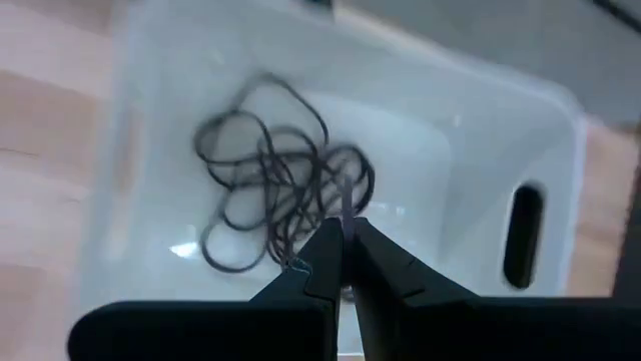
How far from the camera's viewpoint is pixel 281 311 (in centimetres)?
3.4

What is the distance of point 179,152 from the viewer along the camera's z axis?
17.4cm

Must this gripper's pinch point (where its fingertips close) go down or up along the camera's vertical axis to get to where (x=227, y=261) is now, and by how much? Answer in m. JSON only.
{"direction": "down", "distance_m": 0.028}

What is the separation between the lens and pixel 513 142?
0.588 ft

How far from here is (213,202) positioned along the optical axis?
18.3 centimetres

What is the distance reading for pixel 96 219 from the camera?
166 mm

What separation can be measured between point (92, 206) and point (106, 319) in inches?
6.40

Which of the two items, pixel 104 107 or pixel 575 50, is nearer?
pixel 104 107

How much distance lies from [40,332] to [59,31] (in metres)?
0.149

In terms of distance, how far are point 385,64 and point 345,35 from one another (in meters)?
0.028

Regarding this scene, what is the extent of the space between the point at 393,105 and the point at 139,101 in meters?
0.143

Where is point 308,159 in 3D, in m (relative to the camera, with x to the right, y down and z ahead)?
(-0.006, -0.012, 0.194)

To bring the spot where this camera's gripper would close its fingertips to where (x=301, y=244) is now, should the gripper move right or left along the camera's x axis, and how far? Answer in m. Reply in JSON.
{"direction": "left", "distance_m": 0.021}

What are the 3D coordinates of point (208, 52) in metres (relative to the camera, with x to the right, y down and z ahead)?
(-0.061, -0.071, 0.180)

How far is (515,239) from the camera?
0.180 meters

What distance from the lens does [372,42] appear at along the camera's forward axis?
0.175 m

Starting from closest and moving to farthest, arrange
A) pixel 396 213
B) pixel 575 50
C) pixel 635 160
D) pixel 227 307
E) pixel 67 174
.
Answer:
pixel 227 307 < pixel 67 174 < pixel 396 213 < pixel 575 50 < pixel 635 160

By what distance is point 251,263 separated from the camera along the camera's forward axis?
18.8cm

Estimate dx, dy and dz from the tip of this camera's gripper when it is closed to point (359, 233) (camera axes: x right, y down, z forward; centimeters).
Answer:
(0.1, -0.4, -1.7)

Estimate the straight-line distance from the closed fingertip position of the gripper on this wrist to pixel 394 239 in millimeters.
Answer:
111

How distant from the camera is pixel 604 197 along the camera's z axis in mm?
281

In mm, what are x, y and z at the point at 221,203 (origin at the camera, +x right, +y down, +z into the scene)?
(-54, 13, 181)

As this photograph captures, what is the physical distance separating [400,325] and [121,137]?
6.60 inches

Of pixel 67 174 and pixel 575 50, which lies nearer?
pixel 67 174

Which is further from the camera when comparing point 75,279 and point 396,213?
point 396,213

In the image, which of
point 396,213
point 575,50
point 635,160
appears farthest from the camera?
point 635,160

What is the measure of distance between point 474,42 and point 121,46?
0.225 m
